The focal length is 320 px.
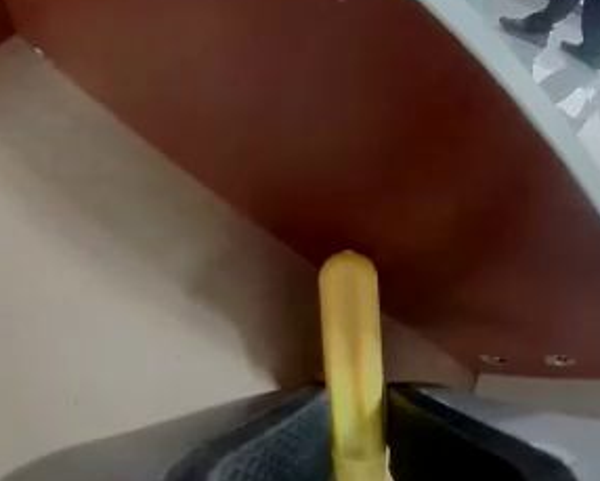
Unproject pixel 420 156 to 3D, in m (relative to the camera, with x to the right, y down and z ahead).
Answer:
(0.024, -0.017, 0.059)

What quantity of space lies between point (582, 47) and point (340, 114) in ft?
6.770

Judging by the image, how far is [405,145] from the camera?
0.195 feet

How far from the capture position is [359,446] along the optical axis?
9.6 cm

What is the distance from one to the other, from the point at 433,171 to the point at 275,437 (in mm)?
76

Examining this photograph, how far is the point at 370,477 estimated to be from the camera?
9.5 cm

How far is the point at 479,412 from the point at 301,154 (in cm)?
8.2

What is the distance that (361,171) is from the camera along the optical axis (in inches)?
2.77

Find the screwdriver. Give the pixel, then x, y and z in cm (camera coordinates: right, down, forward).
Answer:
(351, 383), at (1.6, 4.6, 9.6)

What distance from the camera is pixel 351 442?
9.6cm

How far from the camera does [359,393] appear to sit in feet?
0.314

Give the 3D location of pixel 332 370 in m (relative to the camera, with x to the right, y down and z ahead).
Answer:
(0.010, 0.042, 0.098)

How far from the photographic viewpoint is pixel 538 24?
115.7 centimetres

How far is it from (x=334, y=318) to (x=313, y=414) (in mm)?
32

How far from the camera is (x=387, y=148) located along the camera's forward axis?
62mm
